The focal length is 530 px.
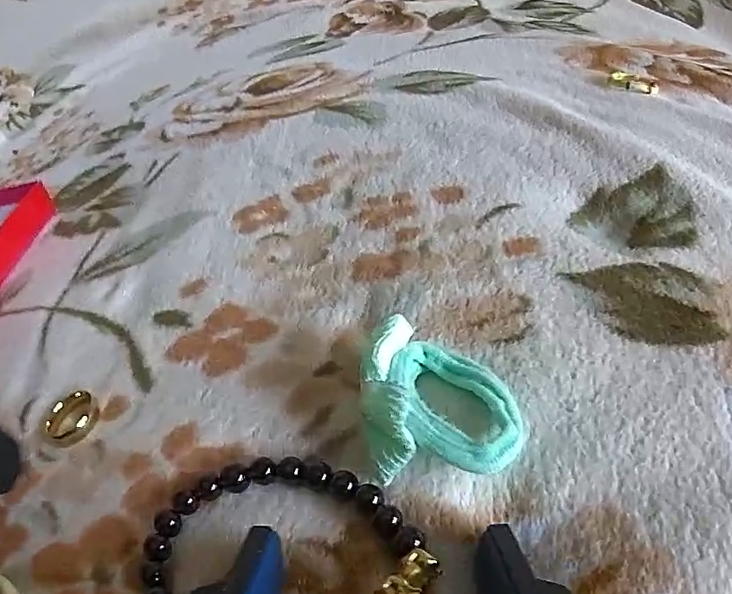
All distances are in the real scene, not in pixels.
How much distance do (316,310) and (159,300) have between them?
76 mm

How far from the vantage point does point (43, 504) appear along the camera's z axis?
140 millimetres

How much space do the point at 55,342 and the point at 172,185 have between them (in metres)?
0.116

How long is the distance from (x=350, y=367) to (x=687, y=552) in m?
0.107

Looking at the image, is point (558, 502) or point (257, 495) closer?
point (558, 502)

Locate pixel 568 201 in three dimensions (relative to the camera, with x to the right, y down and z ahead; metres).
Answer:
(0.079, -0.041, 0.199)

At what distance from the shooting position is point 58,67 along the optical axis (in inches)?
19.77

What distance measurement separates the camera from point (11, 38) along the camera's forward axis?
18.55 inches

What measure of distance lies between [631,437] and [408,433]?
0.187ft

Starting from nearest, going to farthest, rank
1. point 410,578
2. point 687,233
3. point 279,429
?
point 410,578 → point 279,429 → point 687,233

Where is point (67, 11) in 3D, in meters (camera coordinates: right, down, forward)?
(-0.330, -0.344, 0.475)

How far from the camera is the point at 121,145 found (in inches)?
14.22

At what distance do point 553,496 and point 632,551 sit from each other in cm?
2.3

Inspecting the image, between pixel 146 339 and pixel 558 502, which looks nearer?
pixel 558 502

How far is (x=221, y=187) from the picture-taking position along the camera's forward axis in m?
0.267

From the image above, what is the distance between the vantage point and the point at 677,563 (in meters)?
0.091

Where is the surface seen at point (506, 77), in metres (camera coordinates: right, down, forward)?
(0.083, -0.137, 0.299)

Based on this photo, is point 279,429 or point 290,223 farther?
point 290,223

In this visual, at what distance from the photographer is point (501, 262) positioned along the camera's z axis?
0.179 meters

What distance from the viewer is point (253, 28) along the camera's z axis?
1.544 ft

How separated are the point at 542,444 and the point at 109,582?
120 millimetres

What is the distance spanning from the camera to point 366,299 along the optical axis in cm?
18.1

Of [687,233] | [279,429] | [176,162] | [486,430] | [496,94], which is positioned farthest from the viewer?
[176,162]
